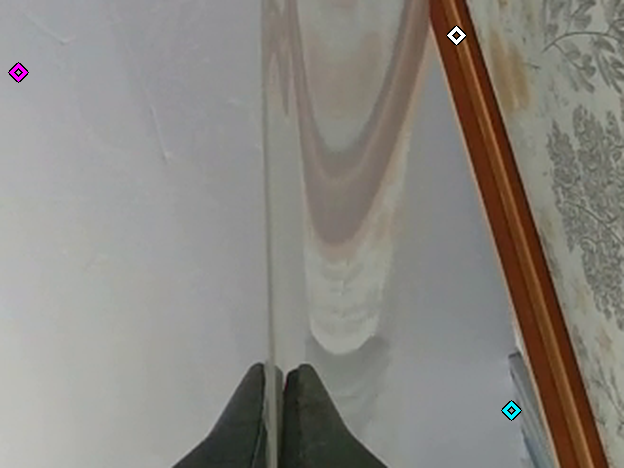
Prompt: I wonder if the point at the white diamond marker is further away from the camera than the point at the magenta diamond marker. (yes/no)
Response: No

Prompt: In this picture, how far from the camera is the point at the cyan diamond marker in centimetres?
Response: 68.1 cm

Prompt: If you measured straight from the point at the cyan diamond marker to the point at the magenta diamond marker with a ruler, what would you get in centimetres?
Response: 46.6 cm

